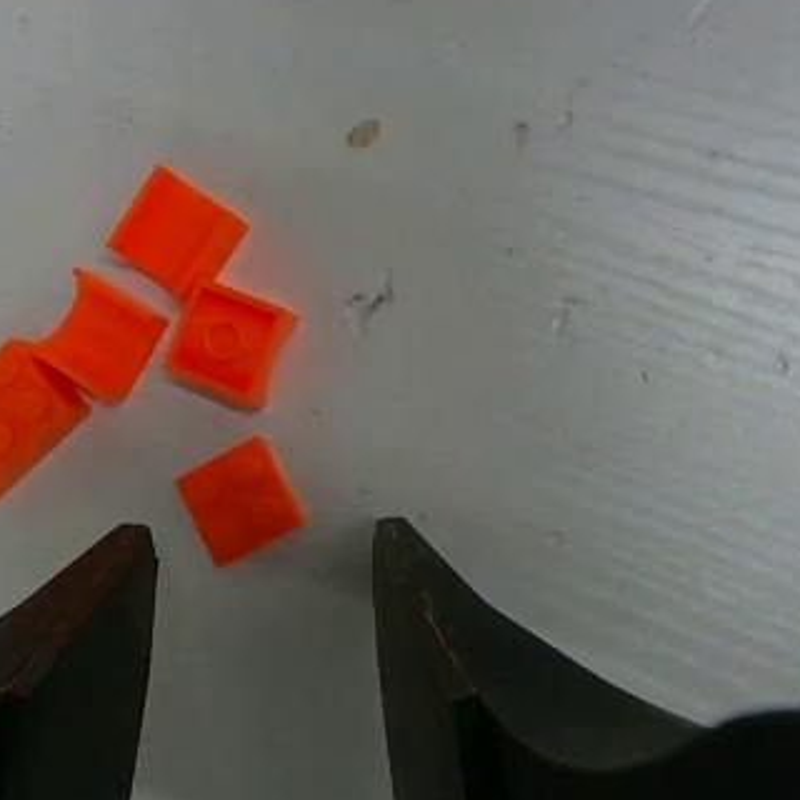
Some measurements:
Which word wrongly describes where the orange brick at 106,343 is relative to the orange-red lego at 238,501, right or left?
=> Right
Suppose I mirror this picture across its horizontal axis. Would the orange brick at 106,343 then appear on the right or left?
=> Left
